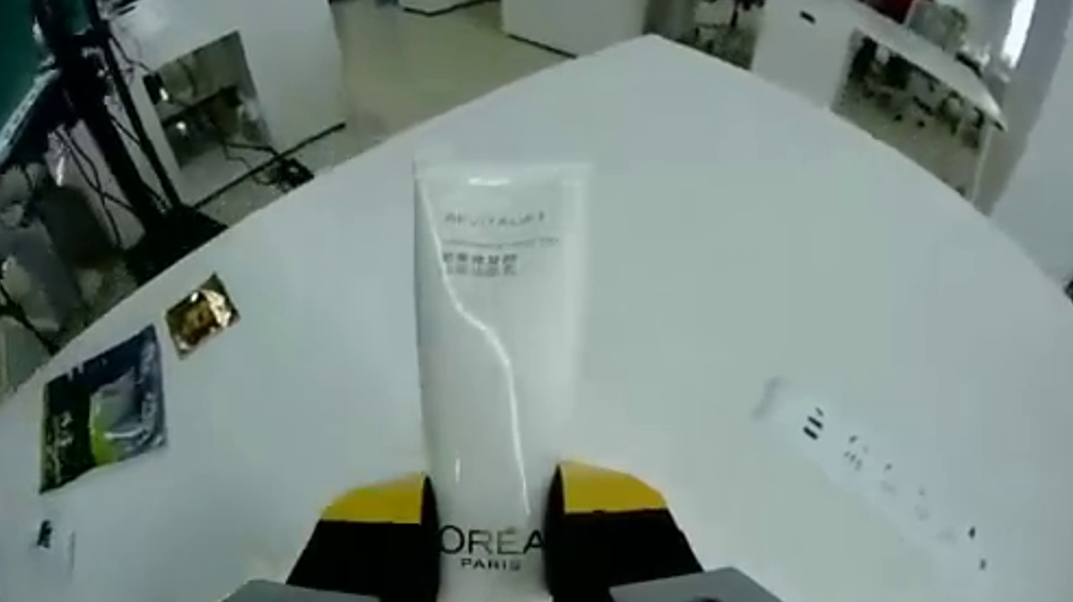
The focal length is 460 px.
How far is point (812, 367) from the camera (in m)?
0.28
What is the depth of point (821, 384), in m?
0.27
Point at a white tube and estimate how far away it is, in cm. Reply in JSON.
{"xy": [500, 230], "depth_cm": 9.8}
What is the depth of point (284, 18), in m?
1.47
